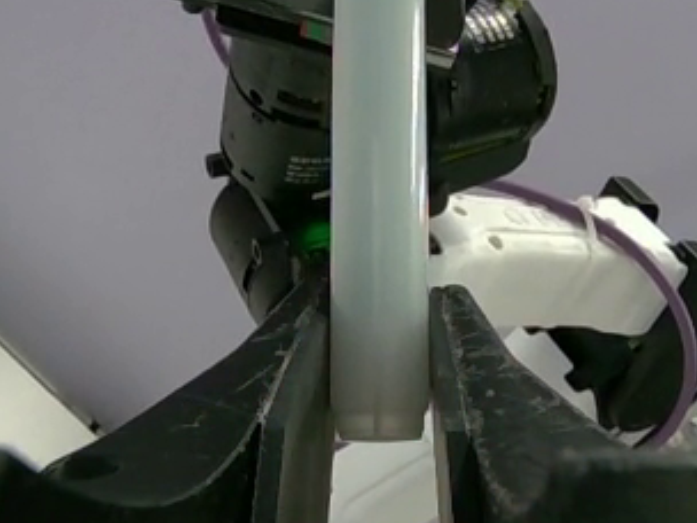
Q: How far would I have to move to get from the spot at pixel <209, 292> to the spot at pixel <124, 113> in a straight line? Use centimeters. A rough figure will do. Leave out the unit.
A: 17
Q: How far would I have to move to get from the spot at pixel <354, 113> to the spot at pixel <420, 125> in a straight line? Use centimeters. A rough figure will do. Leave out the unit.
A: 1
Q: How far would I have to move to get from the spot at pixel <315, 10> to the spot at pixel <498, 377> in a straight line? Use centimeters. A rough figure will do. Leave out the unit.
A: 15
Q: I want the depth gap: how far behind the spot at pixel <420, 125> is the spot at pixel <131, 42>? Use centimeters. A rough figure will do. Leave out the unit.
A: 61
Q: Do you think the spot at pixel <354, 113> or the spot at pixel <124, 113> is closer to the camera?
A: spot at pixel <354, 113>
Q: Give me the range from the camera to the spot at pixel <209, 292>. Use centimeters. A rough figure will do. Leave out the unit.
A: 80
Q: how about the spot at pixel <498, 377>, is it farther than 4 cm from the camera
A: yes
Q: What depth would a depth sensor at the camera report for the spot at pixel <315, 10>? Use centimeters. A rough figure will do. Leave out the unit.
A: 22
